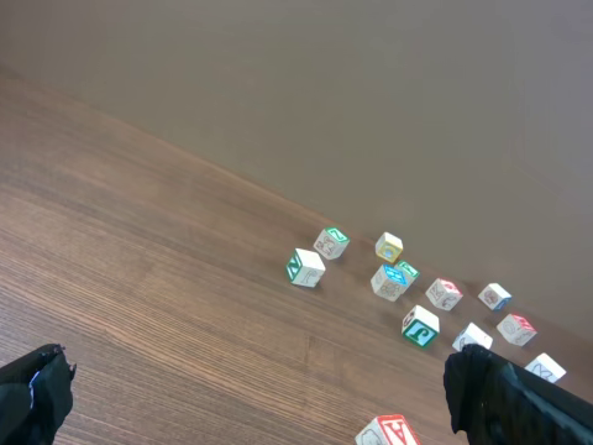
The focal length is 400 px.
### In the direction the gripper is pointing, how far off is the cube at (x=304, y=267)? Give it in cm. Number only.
29.5

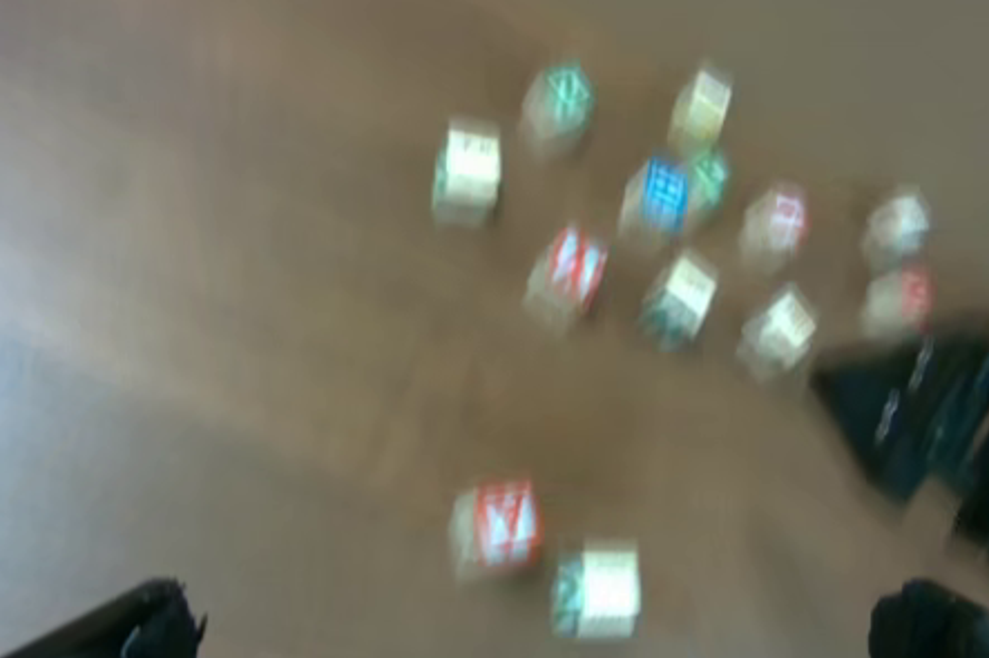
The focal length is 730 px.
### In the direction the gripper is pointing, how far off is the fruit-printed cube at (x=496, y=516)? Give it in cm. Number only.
19.5

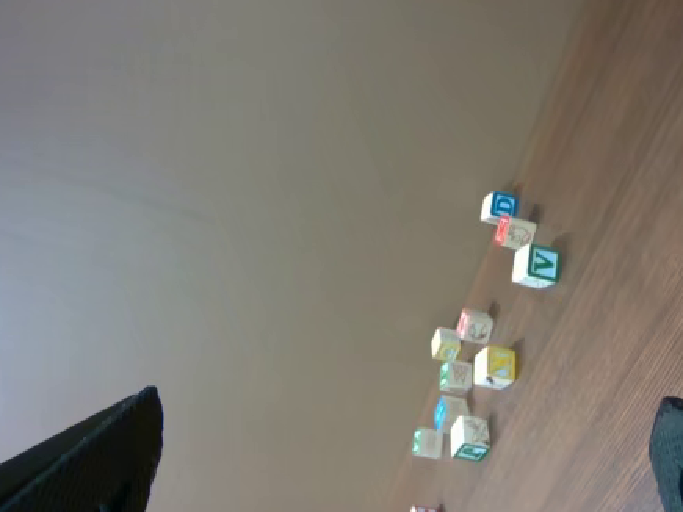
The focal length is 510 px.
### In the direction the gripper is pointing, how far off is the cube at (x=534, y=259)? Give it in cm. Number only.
31.7

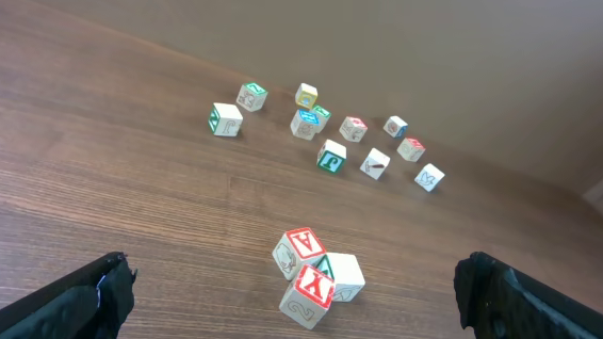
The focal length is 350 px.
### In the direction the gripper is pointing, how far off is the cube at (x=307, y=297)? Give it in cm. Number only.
10.9

